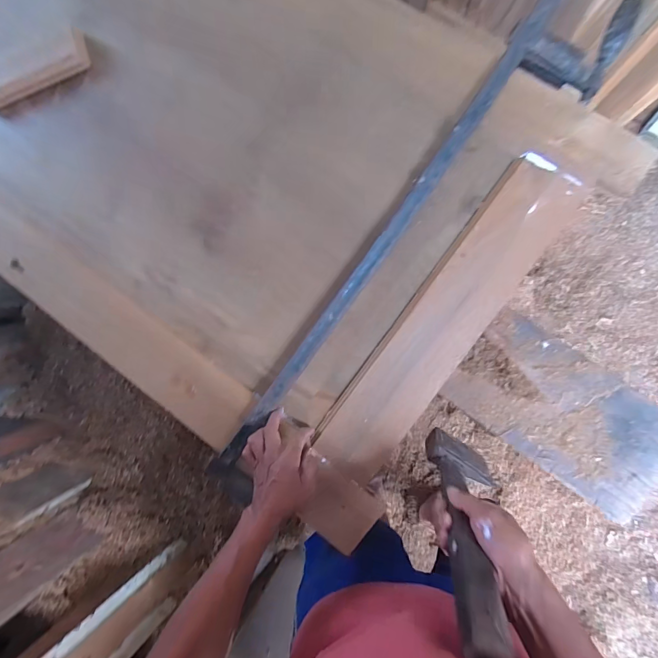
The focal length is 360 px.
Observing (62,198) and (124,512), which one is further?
(124,512)

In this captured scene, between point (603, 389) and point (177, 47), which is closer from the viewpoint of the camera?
point (603, 389)

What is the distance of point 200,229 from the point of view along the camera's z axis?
652 millimetres

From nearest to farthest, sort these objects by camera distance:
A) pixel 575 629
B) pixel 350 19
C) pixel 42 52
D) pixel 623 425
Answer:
1. pixel 575 629
2. pixel 623 425
3. pixel 350 19
4. pixel 42 52

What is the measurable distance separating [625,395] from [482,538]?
36.3 centimetres

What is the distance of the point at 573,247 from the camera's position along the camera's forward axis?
1.31m

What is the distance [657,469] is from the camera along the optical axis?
0.56 meters

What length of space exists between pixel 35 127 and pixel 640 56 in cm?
142.6

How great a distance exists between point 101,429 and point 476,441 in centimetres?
107.7

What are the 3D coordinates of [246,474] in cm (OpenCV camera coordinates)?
(-14.3, 25.3, 60.6)

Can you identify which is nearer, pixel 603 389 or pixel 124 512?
pixel 603 389

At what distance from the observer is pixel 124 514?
77.1 cm

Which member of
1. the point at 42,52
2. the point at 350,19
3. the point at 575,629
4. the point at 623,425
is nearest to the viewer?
the point at 575,629

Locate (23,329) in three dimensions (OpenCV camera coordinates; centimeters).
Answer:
(-80.5, 0.5, 92.8)

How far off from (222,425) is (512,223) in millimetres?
582

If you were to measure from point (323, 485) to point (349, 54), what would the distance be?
72.5cm

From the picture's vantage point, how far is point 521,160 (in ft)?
1.96

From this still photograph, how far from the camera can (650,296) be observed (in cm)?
128.8

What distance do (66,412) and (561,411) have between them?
3.499 ft

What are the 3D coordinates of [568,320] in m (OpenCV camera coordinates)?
(0.836, -0.025, 1.295)

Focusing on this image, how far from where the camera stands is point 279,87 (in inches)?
25.75

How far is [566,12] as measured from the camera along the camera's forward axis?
39.21 inches

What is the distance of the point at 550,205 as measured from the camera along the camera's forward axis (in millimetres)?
582
